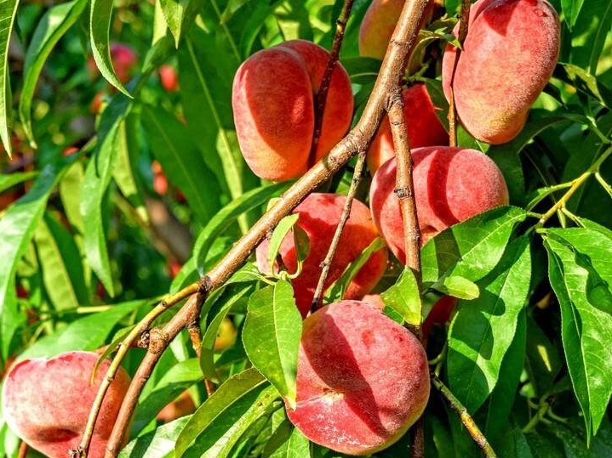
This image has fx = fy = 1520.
What's the camera's distance to the brown branch located at (99, 403) in metres? Reply in plain English. The camera is 0.689 m from the brown branch located at (99, 403).
Compute the depth of the green leaf located at (585, 335) in camera coordinates. (in metres) Reply in plain English. The green leaf located at (585, 335) sits about 0.687 m away.
